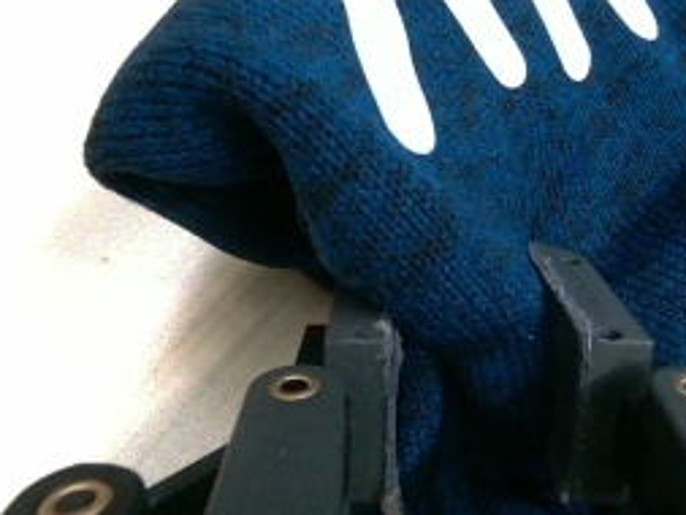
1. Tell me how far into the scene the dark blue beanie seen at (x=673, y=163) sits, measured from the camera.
Estimated at 10.0 centimeters.
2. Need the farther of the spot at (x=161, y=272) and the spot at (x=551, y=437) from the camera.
The spot at (x=161, y=272), I'd say.
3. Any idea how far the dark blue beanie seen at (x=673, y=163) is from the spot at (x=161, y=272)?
About 9.7 centimeters.
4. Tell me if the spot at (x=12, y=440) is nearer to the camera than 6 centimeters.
nope
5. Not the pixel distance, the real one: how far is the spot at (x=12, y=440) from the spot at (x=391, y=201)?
Around 7.3 centimeters, point to point.
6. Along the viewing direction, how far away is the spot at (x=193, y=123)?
7.7 centimeters, roughly.
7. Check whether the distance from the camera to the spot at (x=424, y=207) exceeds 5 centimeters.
yep
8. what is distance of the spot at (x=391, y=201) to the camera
7.5 centimeters or so.
